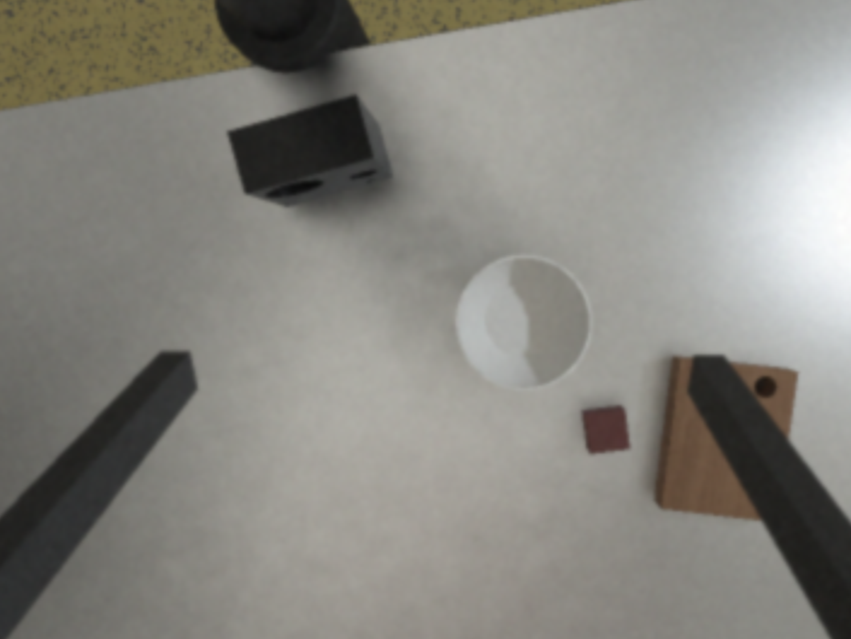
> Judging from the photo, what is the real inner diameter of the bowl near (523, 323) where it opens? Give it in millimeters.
roughly 90 mm
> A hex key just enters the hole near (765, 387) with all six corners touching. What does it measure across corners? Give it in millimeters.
roughly 16 mm
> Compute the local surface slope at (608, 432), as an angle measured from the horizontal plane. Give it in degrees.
roughly 0 degrees
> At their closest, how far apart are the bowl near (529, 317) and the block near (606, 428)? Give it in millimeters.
roughly 37 mm
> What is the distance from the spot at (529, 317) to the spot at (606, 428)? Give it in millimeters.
roughly 97 mm
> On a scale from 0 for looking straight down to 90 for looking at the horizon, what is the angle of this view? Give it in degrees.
roughly 7 degrees
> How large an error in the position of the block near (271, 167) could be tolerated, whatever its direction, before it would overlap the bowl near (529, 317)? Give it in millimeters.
roughly 94 mm
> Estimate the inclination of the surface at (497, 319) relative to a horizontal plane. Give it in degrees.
roughly 2 degrees
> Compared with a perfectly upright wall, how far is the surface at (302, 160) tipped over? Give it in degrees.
roughly 90 degrees
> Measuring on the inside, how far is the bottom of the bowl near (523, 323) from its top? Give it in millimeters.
roughly 29 mm
